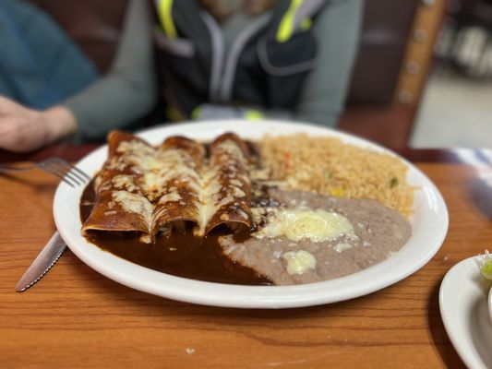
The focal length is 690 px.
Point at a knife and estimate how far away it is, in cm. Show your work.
Position in the image: (42, 262)
Edges: (18, 291), (62, 239)
Apparent size = √((62 - 18)² + (291 - 239)²) = 68 px
Actual size ≈ 5.3 cm
Distance = focal length · actual size / apparent size = 690 · 5.3 / 68 = 53.8 cm
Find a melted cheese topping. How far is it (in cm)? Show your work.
Position in the image: (306, 225)
Edges: (253, 233), (353, 228)
Apparent size = √((353 - 253)² + (233 - 228)²) = 100 px
Actual size ≈ 8.1 cm
Distance = focal length · actual size / apparent size = 690 · 8.1 / 100 = 55.9 cm
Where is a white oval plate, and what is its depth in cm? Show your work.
Position in the image: (256, 294)
Edges: (56, 225), (441, 239)
Apparent size = √((441 - 56)² + (239 - 225)²) = 385 px
Actual size ≈ 28.4 cm
Distance = focal length · actual size / apparent size = 690 · 28.4 / 385 = 50.9 cm
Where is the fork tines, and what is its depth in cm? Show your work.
Position in the image: (65, 172)
Edges: (42, 161), (88, 181)
Apparent size = √((88 - 42)² + (181 - 161)²) = 50 px
Actual size ≈ 4.5 cm
Distance = focal length · actual size / apparent size = 690 · 4.5 / 50 = 62.1 cm
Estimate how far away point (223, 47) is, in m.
0.81
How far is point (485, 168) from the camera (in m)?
0.69
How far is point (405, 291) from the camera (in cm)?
52.3
